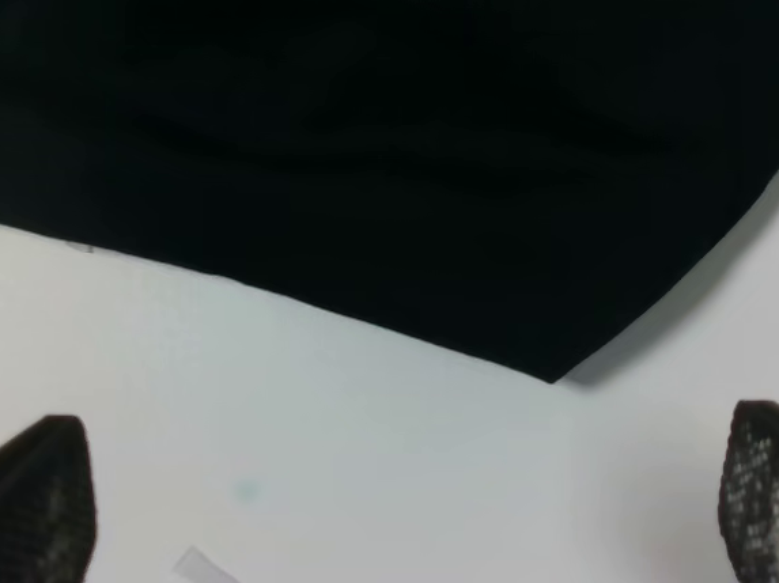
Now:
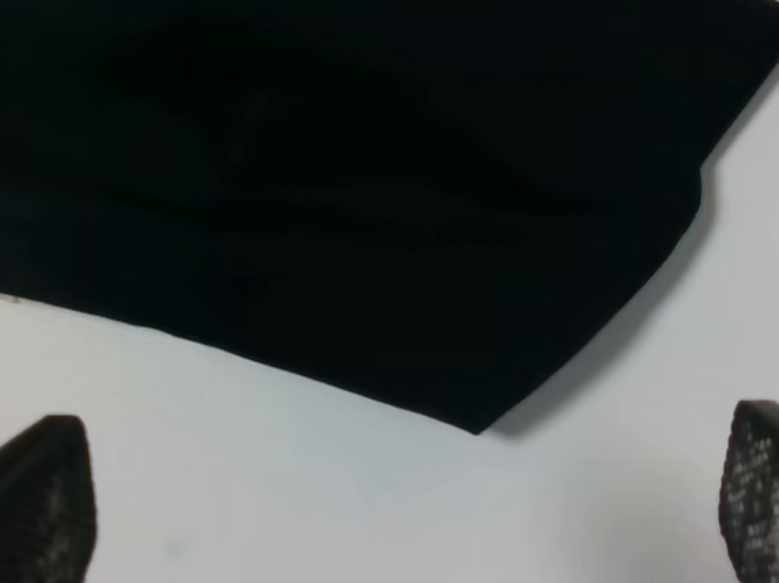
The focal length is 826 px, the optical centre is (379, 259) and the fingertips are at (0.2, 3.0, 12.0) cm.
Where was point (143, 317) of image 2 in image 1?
[212, 265]
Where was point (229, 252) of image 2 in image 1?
[297, 199]
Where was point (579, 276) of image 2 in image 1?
[660, 221]
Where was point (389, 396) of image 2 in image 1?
[459, 343]
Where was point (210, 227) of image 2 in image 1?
[277, 174]
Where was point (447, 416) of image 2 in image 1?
[519, 365]
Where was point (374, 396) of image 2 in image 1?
[445, 344]
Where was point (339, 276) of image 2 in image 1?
[408, 223]
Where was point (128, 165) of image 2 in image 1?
[194, 112]
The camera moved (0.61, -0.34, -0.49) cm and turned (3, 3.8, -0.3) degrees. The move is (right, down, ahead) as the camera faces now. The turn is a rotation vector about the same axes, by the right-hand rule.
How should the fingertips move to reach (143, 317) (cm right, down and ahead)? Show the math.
Match in image 1: (212, 265)
Lens distortion: small, but there's too little parallax to triangulate reliably
Depth ≈ 31.1 cm
Right of the camera = (x − centre x) × depth / focal length = (143 − 379) × 31.1 / 826 = -8.9 cm
Down from the camera = (y − centre y) × depth / focal length = (317 − 259) × 31.1 / 826 = 2.2 cm
From the fingertips = (right, down, depth) − fingertips = (-8.9, 2.2, 31.1) − (0.2, 3.0, 12.0) = (-9.1, -0.8, 19.1) cm
If I closed now, would that point be between the fingertips? no
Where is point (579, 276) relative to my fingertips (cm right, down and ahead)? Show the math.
Match in image 1: (660, 221)
Lens distortion: small
With the camera's turn undone = (660, 221) rotated by (-3, -3.8, 0.3) degrees = (600, 266)
Parallax in x = 600 − 579 = 21 px
Pixels from centre = 600 − 379 = 221 px
Depth = (focal length × move right − pixels from centre × move ahead) / parallax = (826 × 0.61 − 221 × (-0.49)) / 21 = (503.86 − (-108.29)) / 21 = 612.15 / 21 = 29.1 cm
Right of the camera = (x − centre x) × depth / focal length = (579 − 379) × 29.1 / 826 = 7.0 cm
Down from the camera = (y − centre y) × depth / focal length = (276 − 259) × 29.1 / 826 = 0.6 cm
From the fingertips = (right, down, depth) − fingertips = (7.0, 0.6, 29.1) − (0.2, 3.0, 12.0) = (6.8, -2.4, 17.1) cm
If I closed now, would that point be between the fingertips? no
